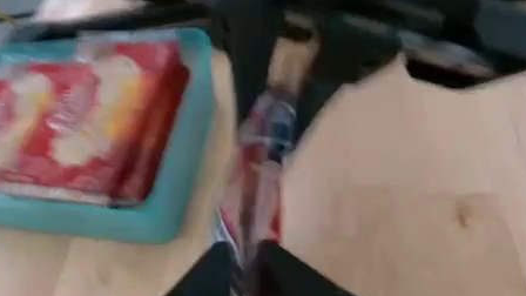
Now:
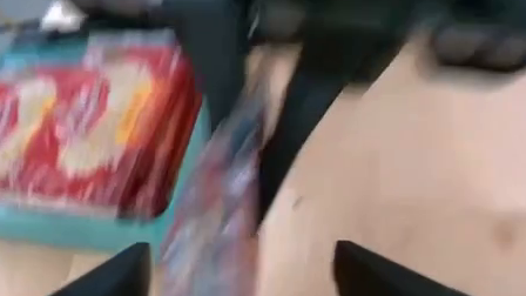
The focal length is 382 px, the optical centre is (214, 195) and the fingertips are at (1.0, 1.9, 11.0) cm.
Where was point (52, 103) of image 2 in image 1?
[46, 98]
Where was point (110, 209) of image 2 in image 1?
[101, 195]
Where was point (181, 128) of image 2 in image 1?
[166, 121]
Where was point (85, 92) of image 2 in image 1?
[76, 87]
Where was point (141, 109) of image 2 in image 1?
[130, 104]
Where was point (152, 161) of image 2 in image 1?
[138, 152]
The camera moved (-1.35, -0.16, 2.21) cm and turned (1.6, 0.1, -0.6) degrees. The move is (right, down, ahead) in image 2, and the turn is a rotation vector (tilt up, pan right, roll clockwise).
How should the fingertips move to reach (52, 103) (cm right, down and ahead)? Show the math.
In image 1: (46, 98)
Lens distortion: small
Without the rotation = (46, 98) rotated by (-1.6, -0.1, 0.6) degrees = (47, 107)
Shift in x = 47 − 52 = -5 px, too small to triangulate
Depth ≈ 31.4 cm
Right of the camera = (x − centre x) × depth ÷ focal length = (52 − 214) × 31.4 ÷ 382 = -13.3 cm
Down from the camera = (y − centre y) × depth ÷ focal length = (103 − 195) × 31.4 ÷ 382 = -7.6 cm
Offset = (right, down, depth) − fingertips = (-13.3, -7.6, 31.4) − (1.0, 1.9, 11.0) = (-14.3, -9.5, 20.4) cm
If I closed now, would that point be between the fingertips? no
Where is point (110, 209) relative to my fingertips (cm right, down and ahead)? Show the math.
In image 1: (101, 195)
Lens distortion: small, but the parallax is too slight for a reliable depth
Depth ≈ 24.1 cm
Right of the camera = (x − centre x) × depth ÷ focal length = (110 − 214) × 24.1 ÷ 382 = -6.6 cm
Down from the camera = (y − centre y) × depth ÷ focal length = (209 − 195) × 24.1 ÷ 382 = 0.9 cm
Offset = (right, down, depth) − fingertips = (-6.6, 0.9, 24.1) − (1.0, 1.9, 11.0) = (-7.6, -1.0, 13.1) cm
If I closed now, would that point be between the fingertips? no
